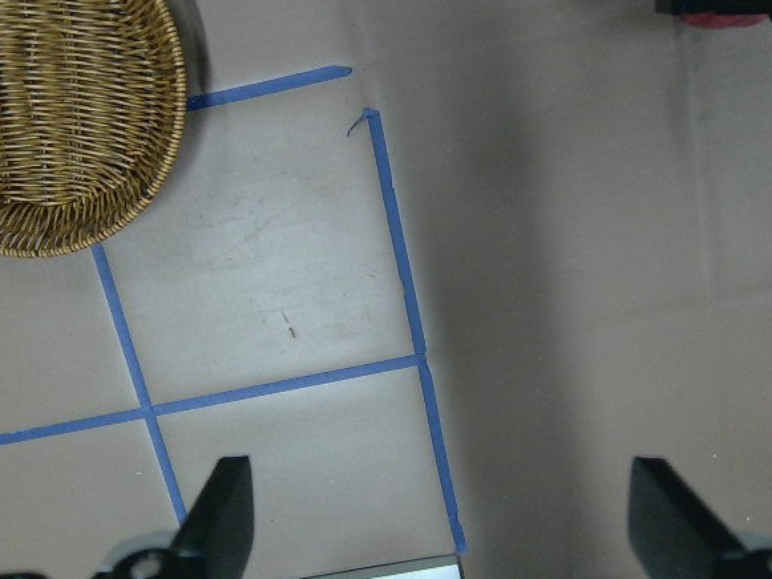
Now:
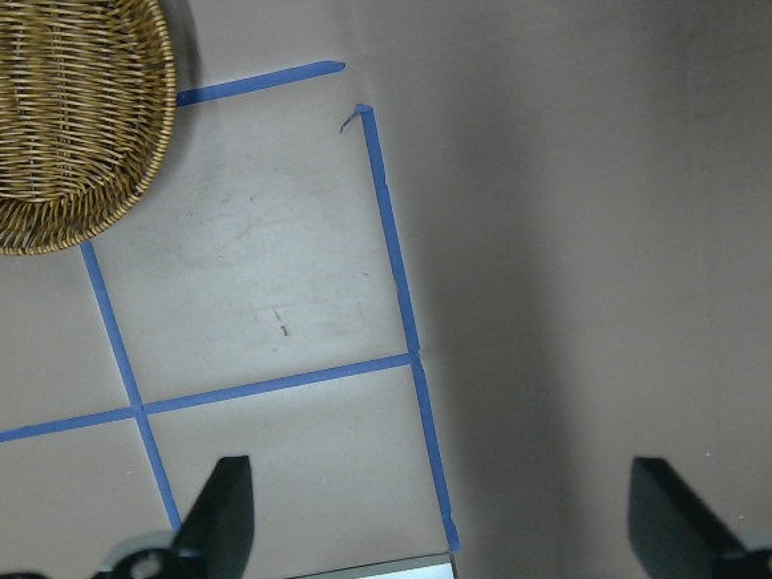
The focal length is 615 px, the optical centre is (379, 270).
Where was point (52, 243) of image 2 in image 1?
[64, 246]
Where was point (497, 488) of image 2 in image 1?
[504, 489]
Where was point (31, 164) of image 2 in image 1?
[44, 168]
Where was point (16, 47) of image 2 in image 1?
[30, 53]
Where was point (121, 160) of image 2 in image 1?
[132, 163]
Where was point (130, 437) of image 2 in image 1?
[140, 438]
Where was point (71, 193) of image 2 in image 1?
[82, 196]
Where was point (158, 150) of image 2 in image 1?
[169, 154]
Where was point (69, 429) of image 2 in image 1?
[80, 430]
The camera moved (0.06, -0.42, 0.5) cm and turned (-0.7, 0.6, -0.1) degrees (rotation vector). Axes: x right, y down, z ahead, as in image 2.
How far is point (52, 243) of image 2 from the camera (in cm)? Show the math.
In image 1: (64, 246)
Lens distortion: small
With the camera's turn undone = (64, 246) rotated by (0.7, -0.6, 0.1) degrees = (56, 238)
Disparity in y = 238 - 243 = -5 px, too small to triangulate
Estimated depth ≈ 44.2 cm
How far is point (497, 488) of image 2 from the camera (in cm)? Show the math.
In image 1: (504, 489)
Lens distortion: small
With the camera's turn undone = (504, 489) rotated by (0.7, -0.6, 0.1) degrees = (496, 480)
Disparity in y = 480 - 488 = -8 px, too small to triangulate
Estimated depth ≈ 53.5 cm
